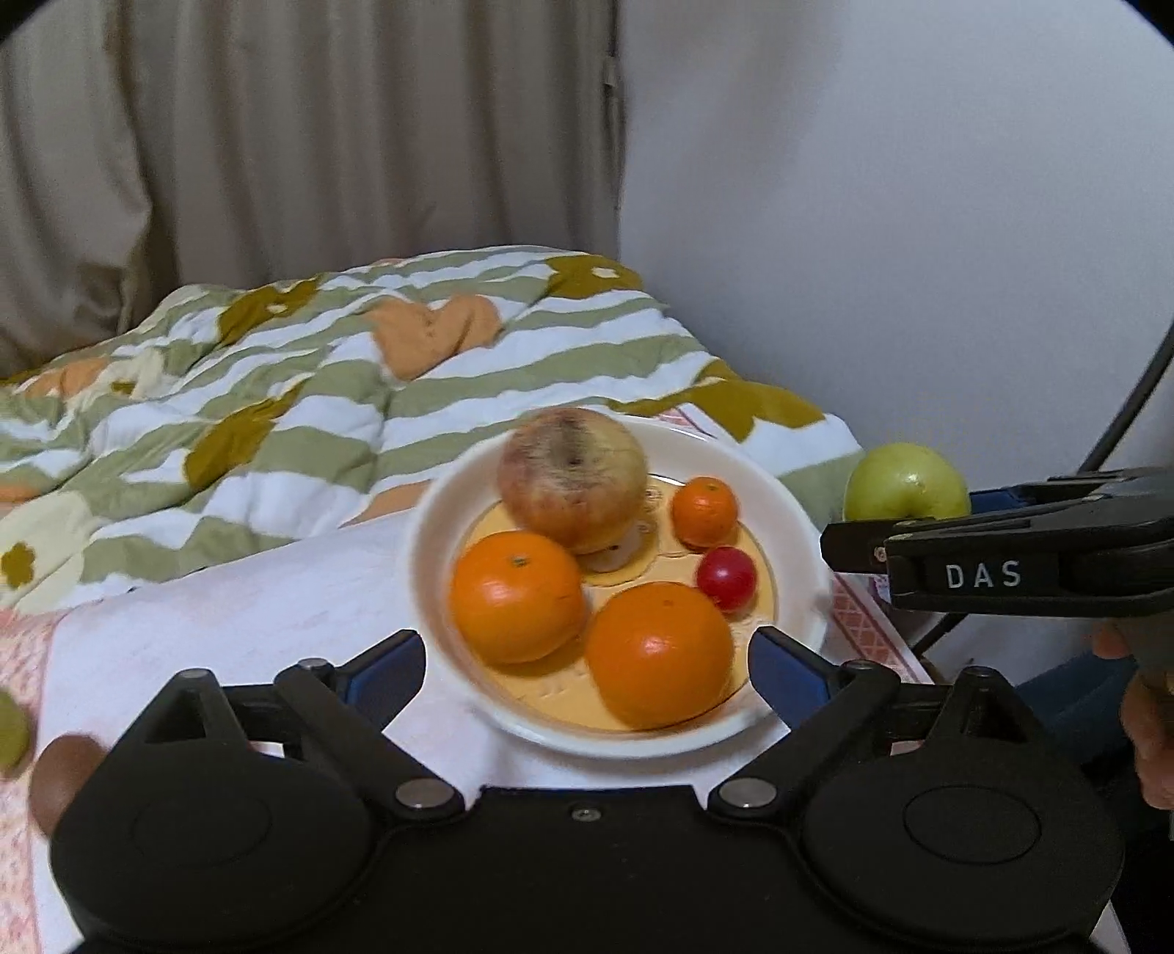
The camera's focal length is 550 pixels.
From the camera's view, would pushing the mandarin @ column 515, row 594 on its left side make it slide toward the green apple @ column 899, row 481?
yes
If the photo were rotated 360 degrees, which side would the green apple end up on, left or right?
right
